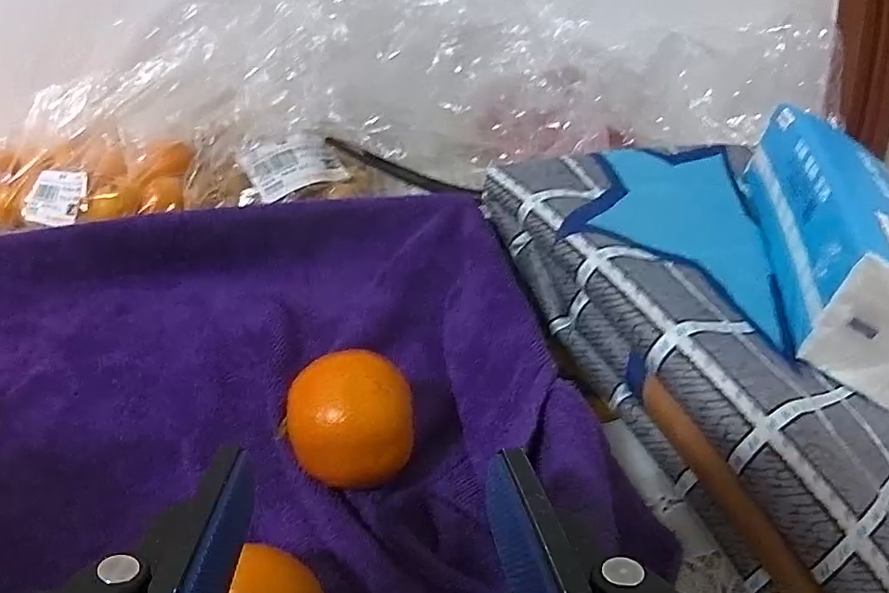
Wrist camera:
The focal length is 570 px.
In a horizontally flipped copy of this photo, is the blue tissue pack seen at (853, 259) to the right or left of the bigger orange seen at (351, 417)?
left
Would taping a card over the left half of the image leave the grey checked cloth seen at (825, 427) mostly uncovered?
yes
To move the blue tissue pack seen at (853, 259) toward the frame edge it is already nearest, should the wrist yaw left or right?
left
